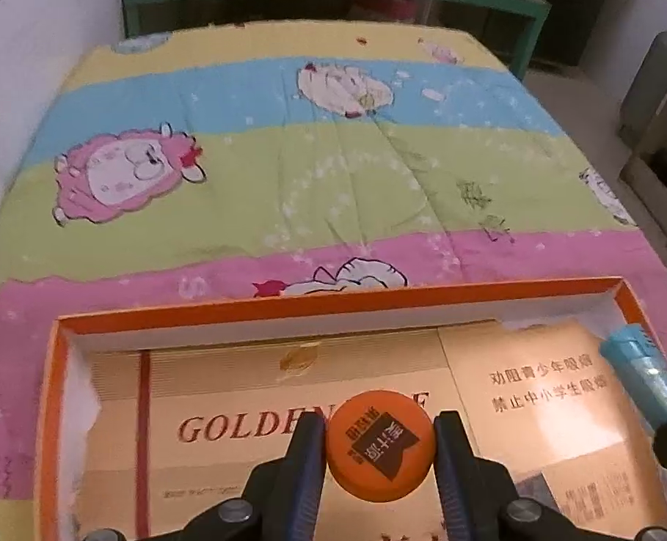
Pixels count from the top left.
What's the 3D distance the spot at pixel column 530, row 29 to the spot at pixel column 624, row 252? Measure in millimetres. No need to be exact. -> 726
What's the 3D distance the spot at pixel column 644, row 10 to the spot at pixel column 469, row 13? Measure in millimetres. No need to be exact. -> 835
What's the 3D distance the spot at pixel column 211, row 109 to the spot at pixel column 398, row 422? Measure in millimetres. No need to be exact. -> 318
